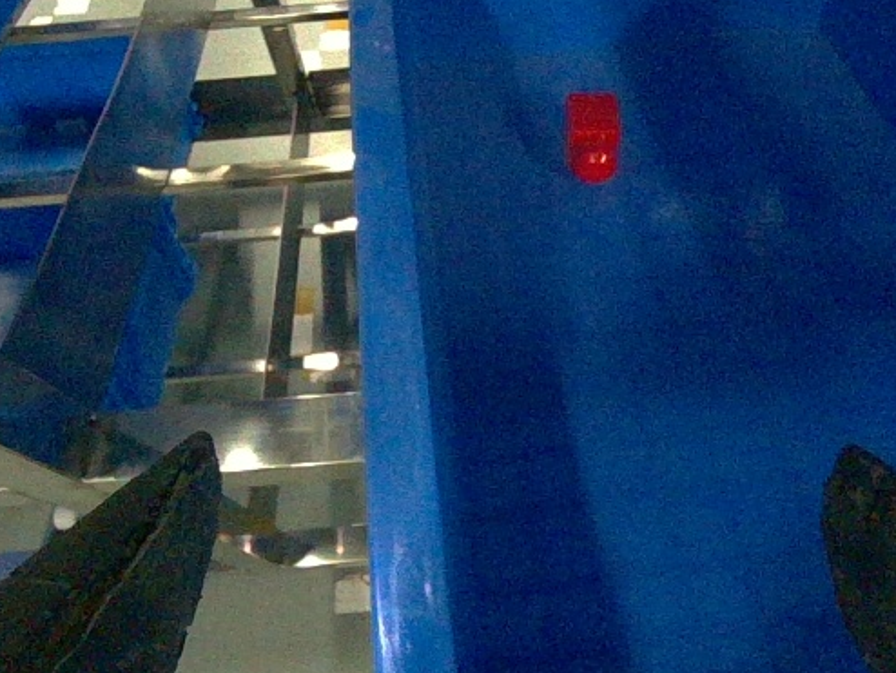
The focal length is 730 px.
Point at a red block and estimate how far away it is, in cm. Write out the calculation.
Position in the image: (592, 138)
Edge pixels: (593, 91), (593, 184)
Size in the image = 184 − 91 = 93 px
True size ≈ 6.1 cm
Depth = focal length × true size / size in the image = 730 × 6.1 / 93 = 47.9 cm
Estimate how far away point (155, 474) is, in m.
0.088
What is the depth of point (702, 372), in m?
0.382
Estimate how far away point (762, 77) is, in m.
0.522
